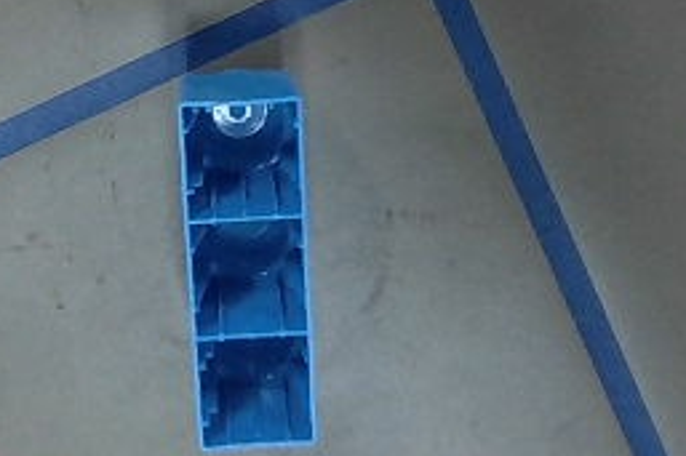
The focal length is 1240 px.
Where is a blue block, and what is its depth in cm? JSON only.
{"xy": [244, 121], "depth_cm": 34.6}
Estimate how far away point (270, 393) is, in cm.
34.5
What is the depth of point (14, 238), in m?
0.371
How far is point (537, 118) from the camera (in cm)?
37.4
